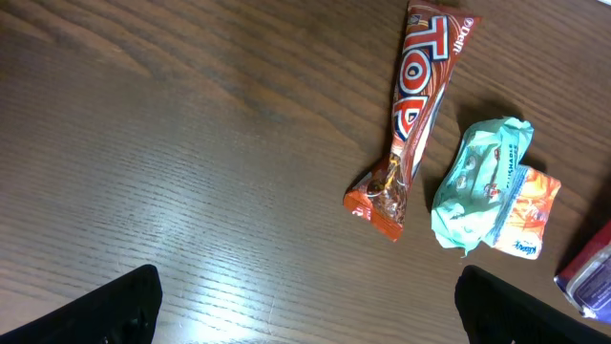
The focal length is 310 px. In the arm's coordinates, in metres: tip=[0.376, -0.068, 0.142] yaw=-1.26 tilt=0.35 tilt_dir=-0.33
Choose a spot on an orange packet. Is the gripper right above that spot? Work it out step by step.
Orange packet: pixel (440, 27)
Where the gripper would land: (264, 181)
Offset right in the picture ≈ 0.121 m
Offset up in the picture ≈ 0.113 m
Picture right, in the arm's axes = (cos(yaw), sin(yaw)) = (cos(-1.26), sin(-1.26)) = (0.306, -0.952)
Picture up, in the arm's axes = (-sin(yaw), cos(yaw)) = (0.952, 0.306)
Move = offset right × picture right + offset up × picture up = 0.121 × (0.306, -0.952) + 0.113 × (0.952, 0.306) = (0.145, -0.081) m
Goal = tip + move = (0.376, -0.068) + (0.145, -0.081) = (0.521, -0.149) m
Distance to move = √(0.145² + (-0.081)²) = 0.166 m
Lined up (within 0.02 m)? 0.166 ≥ 0.02, so no
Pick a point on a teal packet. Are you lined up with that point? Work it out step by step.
Teal packet: pixel (472, 194)
Where the gripper would land: (264, 181)
Offset right in the picture ≈ 0.161 m
Offset up in the picture ≈ -0.009 m
Picture right, in the arm's axes = (cos(yaw), sin(yaw)) = (cos(-1.26), sin(-1.26)) = (0.306, -0.952)
Picture up, in the arm's axes = (-sin(yaw), cos(yaw)) = (0.952, 0.306)
Move = offset right × picture right + offset up × picture up = 0.161 × (0.306, -0.952) + (-0.009) × (0.952, 0.306) = (0.041, -0.156) m
Goal = tip + move = (0.376, -0.068) + (0.041, -0.156) = (0.417, -0.224) m
Distance to move = √(0.041² + (-0.156)²) = 0.161 m
Lined up (within 0.02 m)? 0.161 ≥ 0.02, so no
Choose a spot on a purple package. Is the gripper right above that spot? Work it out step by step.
Purple package: pixel (582, 281)
Where the gripper would land: (264, 181)
Offset right in the picture ≈ 0.286 m
Offset up in the picture ≈ -0.096 m
Picture right, in the arm's axes = (cos(yaw), sin(yaw)) = (cos(-1.26), sin(-1.26)) = (0.306, -0.952)
Picture up, in the arm's axes = (-sin(yaw), cos(yaw)) = (0.952, 0.306)
Move = offset right × picture right + offset up × picture up = 0.286 × (0.306, -0.952) + (-0.096) × (0.952, 0.306) = (-0.004, -0.302) m
Goal = tip + move = (0.376, -0.068) + (-0.004, -0.302) = (0.372, -0.370) m
Distance to move = √((-0.004)² + (-0.302)²) = 0.302 m
Lined up (within 0.02 m)? 0.302 ≥ 0.02, so no
